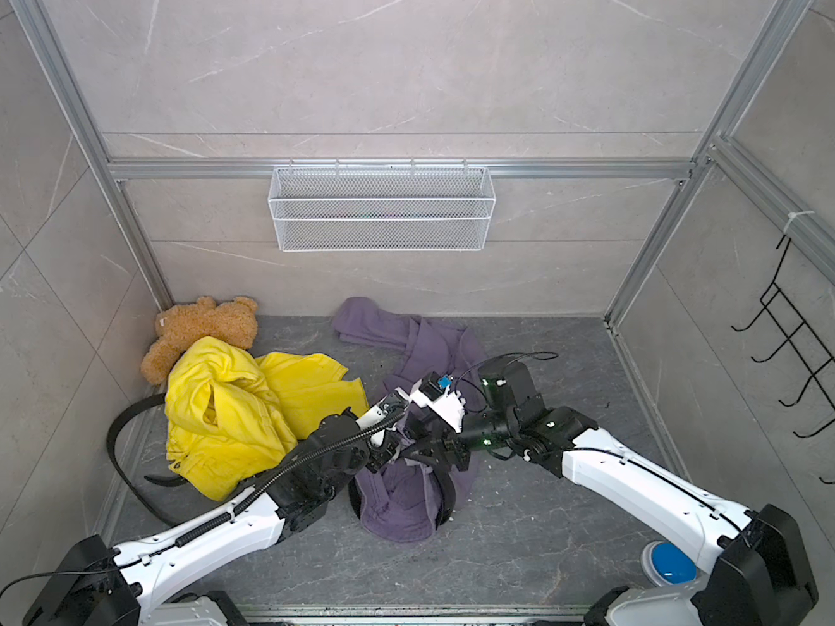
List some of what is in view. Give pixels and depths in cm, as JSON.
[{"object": "brown teddy bear", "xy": [236, 322], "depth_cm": 108.8}, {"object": "white wire mesh basket", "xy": [322, 218], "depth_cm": 95.1}]
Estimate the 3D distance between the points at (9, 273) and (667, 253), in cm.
130.1
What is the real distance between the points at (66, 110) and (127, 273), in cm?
33.8
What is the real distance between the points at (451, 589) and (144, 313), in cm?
91.1
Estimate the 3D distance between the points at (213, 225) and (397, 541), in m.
0.783
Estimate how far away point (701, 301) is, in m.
0.964
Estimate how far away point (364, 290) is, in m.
1.198
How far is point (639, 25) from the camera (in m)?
0.761
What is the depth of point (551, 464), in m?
0.587
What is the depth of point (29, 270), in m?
0.750
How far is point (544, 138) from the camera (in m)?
0.901
